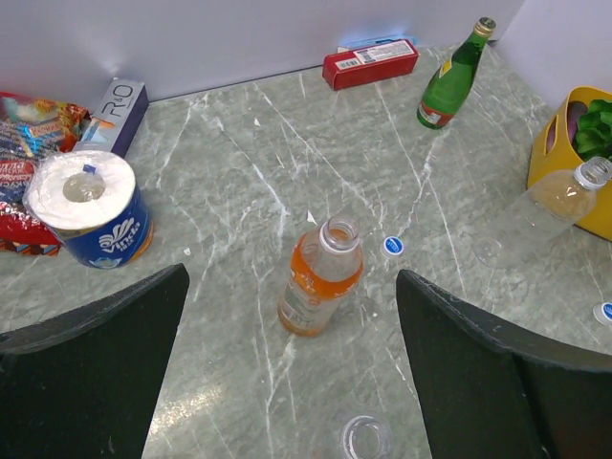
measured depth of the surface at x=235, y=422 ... 15.9 inches.
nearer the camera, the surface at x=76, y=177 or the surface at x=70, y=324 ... The surface at x=70, y=324.
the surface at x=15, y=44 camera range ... 18.1 inches.
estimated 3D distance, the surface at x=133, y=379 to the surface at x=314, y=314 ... 11.1 inches.
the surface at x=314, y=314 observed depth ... 14.8 inches.
